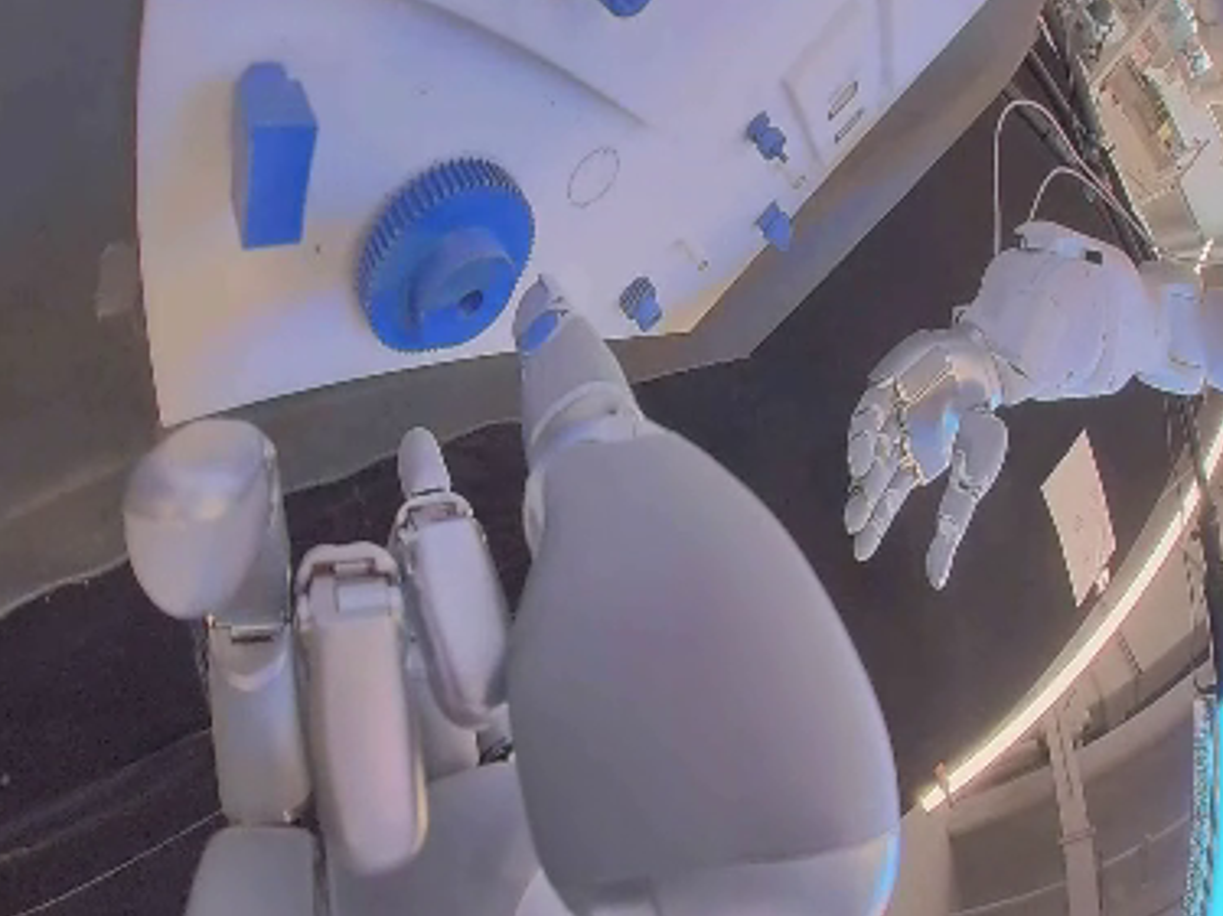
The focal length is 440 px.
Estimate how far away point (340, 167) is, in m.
0.092
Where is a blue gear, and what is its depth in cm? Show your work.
Pixel: (445, 255)
Opposite edges: (394, 348), (494, 165)
Apparent size = sqrt((494 - 394)^2 + (348 - 165)^2) = 209 px
Real size ≈ 5.8 cm
Depth = focal length * real size / apparent size = 440 * 5.8 / 209 = 12.2 cm
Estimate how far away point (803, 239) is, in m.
0.380
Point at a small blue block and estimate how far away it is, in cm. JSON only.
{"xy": [272, 115], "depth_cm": 5.6}
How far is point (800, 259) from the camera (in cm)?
43.3
